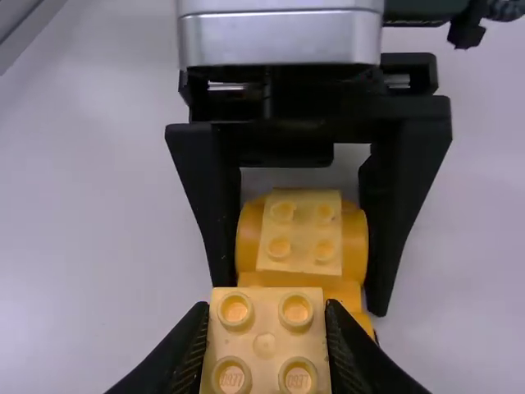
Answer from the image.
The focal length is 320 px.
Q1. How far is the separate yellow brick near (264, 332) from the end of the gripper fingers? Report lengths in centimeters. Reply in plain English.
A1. roughly 1 centimetre

